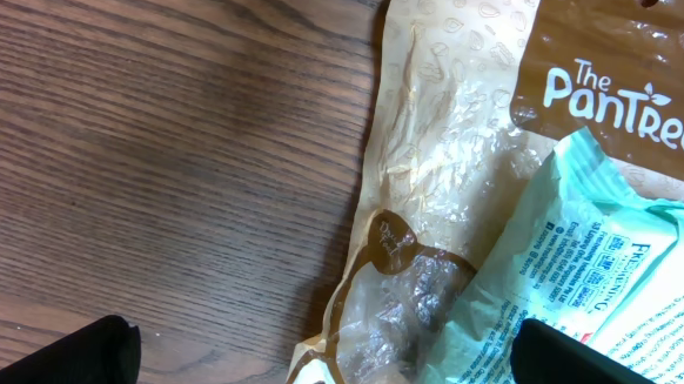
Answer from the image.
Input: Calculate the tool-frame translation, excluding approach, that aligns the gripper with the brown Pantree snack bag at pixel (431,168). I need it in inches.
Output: right: 1.5 and up: 1.1
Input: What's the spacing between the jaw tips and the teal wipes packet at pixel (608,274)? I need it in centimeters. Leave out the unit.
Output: 7.4
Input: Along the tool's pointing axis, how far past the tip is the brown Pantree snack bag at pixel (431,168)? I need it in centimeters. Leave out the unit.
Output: 4.4
